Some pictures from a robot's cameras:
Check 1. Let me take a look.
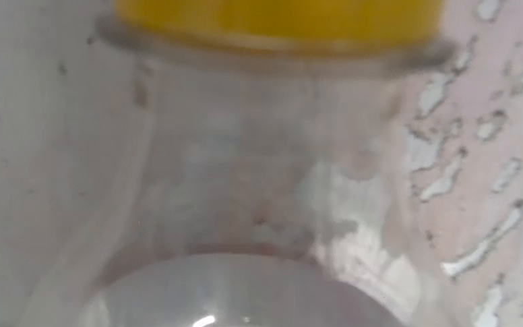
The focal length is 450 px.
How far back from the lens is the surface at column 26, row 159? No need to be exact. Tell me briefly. 81 mm, roughly.
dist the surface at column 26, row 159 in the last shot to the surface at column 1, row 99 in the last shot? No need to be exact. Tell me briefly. Around 11 mm, point to point.
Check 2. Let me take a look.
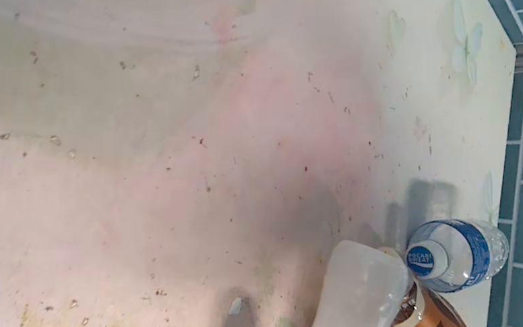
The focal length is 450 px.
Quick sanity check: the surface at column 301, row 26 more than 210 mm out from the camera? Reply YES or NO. YES.
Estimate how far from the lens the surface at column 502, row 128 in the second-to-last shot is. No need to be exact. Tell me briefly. Somewhere near 91 mm.
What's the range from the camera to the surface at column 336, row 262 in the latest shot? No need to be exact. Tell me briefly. About 325 mm from the camera.
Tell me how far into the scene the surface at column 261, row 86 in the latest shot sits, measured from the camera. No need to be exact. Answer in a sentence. It's 297 mm away.
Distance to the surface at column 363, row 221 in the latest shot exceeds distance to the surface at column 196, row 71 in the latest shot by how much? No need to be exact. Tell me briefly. Something like 148 mm.
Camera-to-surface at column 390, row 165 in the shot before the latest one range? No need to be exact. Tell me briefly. Roughly 90 mm from the viewpoint.
